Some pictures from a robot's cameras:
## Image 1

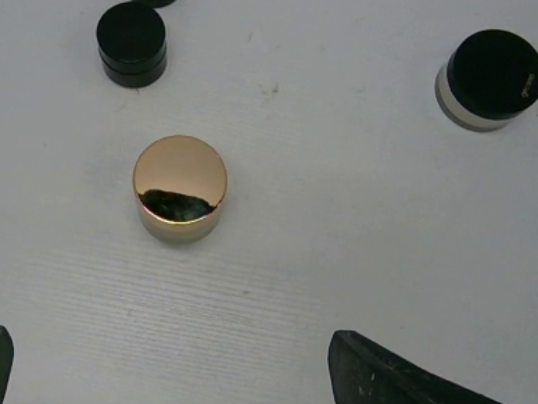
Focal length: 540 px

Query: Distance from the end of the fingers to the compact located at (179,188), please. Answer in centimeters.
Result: 17.4 centimetres
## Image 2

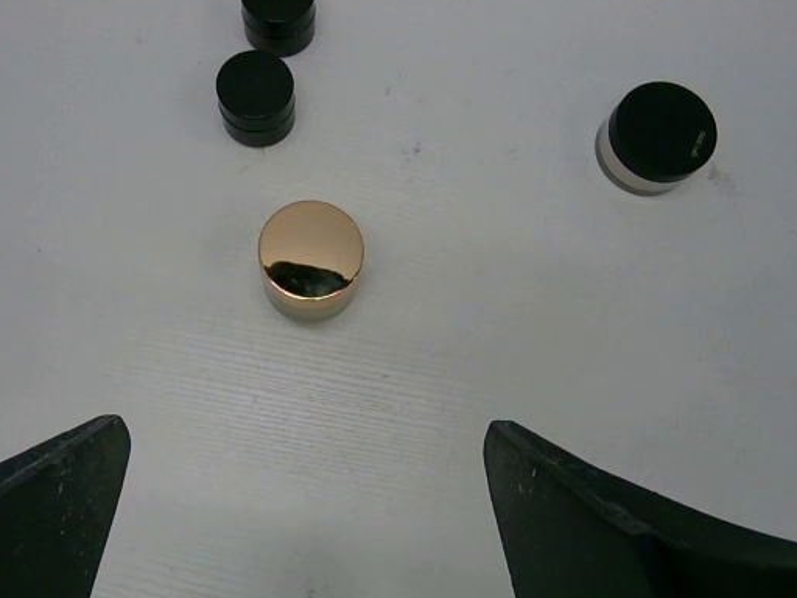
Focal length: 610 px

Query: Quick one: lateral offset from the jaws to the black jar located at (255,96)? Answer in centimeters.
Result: Left: 3.6 centimetres
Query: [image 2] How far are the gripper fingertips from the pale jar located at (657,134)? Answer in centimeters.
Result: 32.1 centimetres
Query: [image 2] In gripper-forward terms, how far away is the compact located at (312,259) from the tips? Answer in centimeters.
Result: 15.5 centimetres
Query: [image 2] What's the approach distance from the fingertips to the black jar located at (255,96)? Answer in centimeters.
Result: 25.0 centimetres
